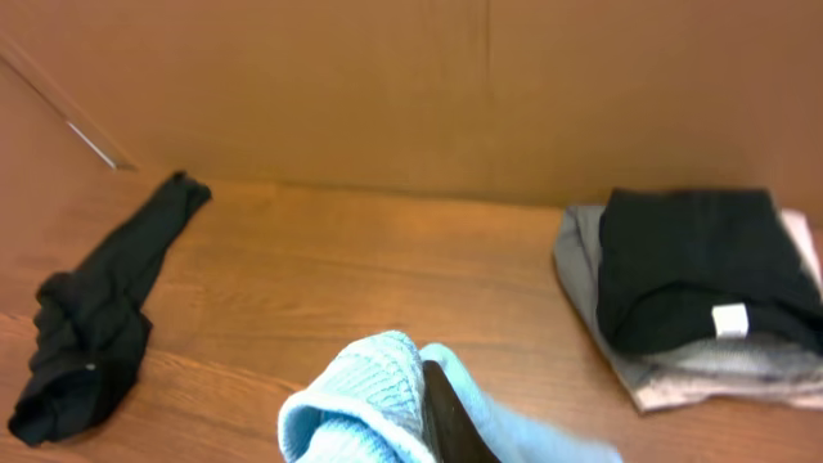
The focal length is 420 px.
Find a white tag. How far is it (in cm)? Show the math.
Location: (729, 315)
Opposite edges: (730, 304), (730, 337)
Span in the image = 337 - 304 = 33 px
Real span ≈ 3.3 cm
Distance from the camera = focal length · real span / span in the image = 420 · 3.3 / 33 = 42.0 cm
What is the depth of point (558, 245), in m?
0.631
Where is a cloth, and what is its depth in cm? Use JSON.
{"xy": [93, 323], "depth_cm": 68.4}
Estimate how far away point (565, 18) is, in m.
0.473
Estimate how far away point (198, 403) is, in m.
0.610
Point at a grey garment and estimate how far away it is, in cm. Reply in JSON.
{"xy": [759, 367], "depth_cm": 45.0}
